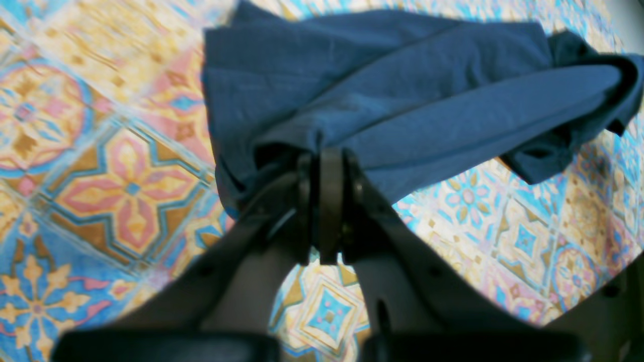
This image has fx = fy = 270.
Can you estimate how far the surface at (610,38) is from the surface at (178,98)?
70.2 cm

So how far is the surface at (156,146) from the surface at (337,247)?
17.5 cm

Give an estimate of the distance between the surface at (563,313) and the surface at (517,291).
7.1 cm

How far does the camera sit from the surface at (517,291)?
29.1 cm

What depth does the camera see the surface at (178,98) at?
21.7 cm

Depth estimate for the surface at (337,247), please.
10.3 cm

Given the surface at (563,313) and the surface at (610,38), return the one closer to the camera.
the surface at (563,313)

